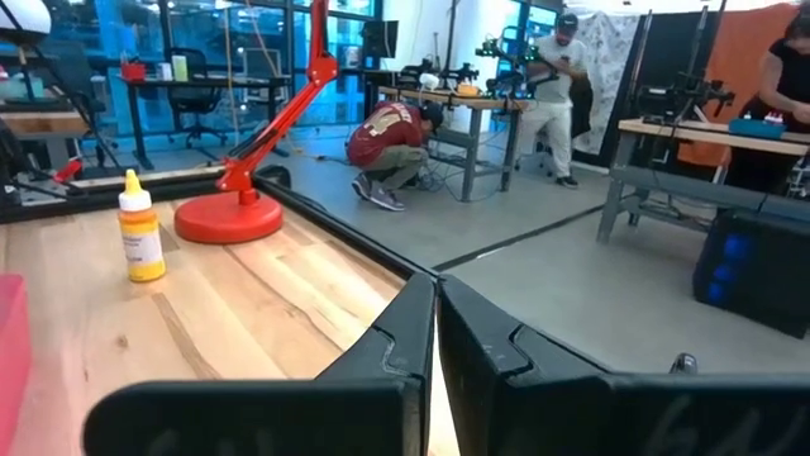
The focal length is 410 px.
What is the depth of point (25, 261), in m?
0.462
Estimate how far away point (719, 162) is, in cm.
225.9
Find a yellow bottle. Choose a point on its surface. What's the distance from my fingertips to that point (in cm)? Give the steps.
Where the fingertips would meet: at (443, 299), depth ~ 10.9 cm
Yellow bottle: at (136, 215), depth ~ 42.2 cm
Ahead = object depth - fingertip depth = 42.2 - 10.9 = 31.3 cm
Right of the fingertips ~ -28.7 cm
Down from the fingertips ~ -3.2 cm
Distance = sqrt(ahead**2 + right**2 + down**2) = sqrt(31.3**2 + (-28.7)**2 + (-3.2)**2) = 42.6 cm
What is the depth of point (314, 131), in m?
4.343
